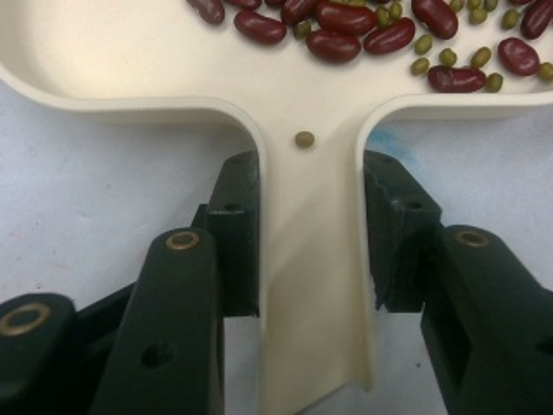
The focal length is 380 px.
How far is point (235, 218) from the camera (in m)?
0.061
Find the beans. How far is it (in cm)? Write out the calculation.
Location: (355, 40)
Edges: (306, 41), (358, 53)
Apparent span = √((358 - 306)² + (53 - 41)²) = 53 px
Physical span ≈ 1.5 cm
Distance = focal length × physical span / apparent span = 380 × 1.5 / 53 = 10.8 cm
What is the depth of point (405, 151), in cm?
11.2
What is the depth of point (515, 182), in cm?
11.1
